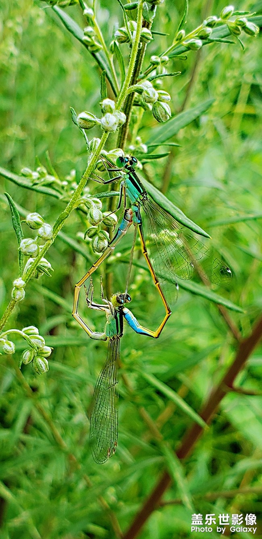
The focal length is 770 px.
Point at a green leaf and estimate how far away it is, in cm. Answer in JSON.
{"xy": [80, 38], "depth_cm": 10.0}
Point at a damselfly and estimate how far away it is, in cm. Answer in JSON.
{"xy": [109, 371], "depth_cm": 11.1}
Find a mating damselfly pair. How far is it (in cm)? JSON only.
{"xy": [165, 273], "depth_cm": 11.3}
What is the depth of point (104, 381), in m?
0.111
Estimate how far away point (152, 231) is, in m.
0.114
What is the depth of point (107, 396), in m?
0.110
